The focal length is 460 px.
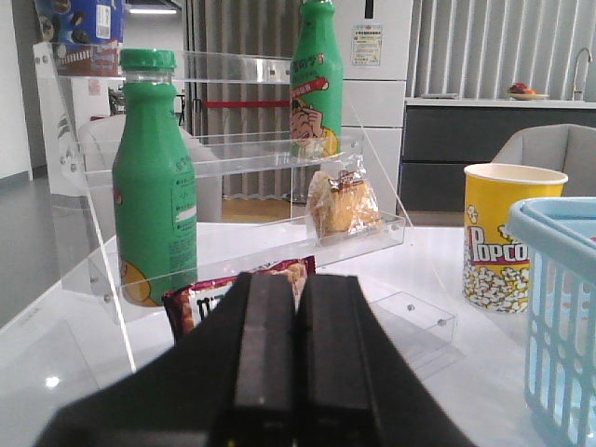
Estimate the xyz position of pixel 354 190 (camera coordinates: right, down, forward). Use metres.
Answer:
(0.063, -0.014, 0.518)

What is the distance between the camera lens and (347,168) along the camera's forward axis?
0.587 m

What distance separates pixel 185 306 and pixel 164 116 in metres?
0.150

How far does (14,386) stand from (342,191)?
1.240 feet

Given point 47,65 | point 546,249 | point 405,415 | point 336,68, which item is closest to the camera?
point 405,415

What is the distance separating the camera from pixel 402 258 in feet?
2.564

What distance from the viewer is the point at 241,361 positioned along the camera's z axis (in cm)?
8.0

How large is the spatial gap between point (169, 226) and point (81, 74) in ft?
0.649

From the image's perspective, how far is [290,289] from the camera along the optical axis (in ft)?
0.354

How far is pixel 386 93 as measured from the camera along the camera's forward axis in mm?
3230

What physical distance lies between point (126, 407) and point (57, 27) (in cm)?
47.1

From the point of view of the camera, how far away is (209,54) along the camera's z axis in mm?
525

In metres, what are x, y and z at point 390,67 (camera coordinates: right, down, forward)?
(0.640, -0.941, 3.189)

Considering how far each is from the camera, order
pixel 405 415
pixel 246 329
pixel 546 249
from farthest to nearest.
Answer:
pixel 546 249, pixel 246 329, pixel 405 415

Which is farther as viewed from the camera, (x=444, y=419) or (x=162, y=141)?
(x=162, y=141)

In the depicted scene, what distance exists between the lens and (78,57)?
1.469 feet

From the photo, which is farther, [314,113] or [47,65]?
[314,113]

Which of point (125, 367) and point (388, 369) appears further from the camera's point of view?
point (125, 367)

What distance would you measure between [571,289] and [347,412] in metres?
0.315

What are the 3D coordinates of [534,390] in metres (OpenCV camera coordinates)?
(0.202, 0.161, 0.396)

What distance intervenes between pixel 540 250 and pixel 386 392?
30.2 cm

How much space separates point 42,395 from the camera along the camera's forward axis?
0.426m

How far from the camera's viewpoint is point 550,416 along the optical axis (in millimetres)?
370
